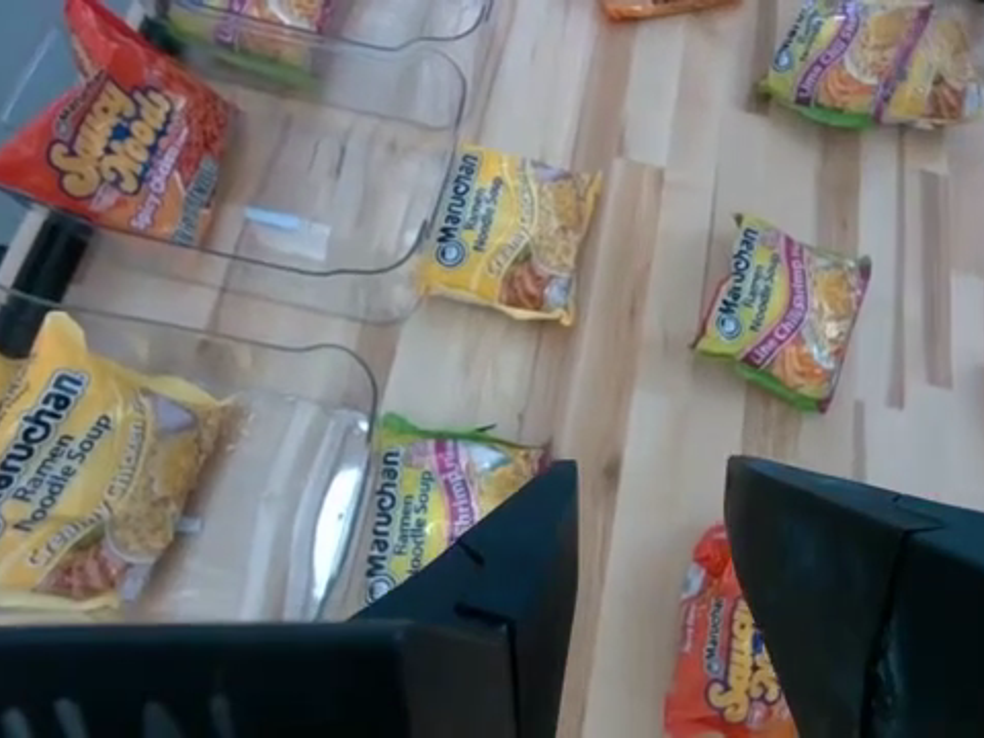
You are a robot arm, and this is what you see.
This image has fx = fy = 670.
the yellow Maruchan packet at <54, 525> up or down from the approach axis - down
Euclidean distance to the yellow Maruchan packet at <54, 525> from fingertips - 0.376 m
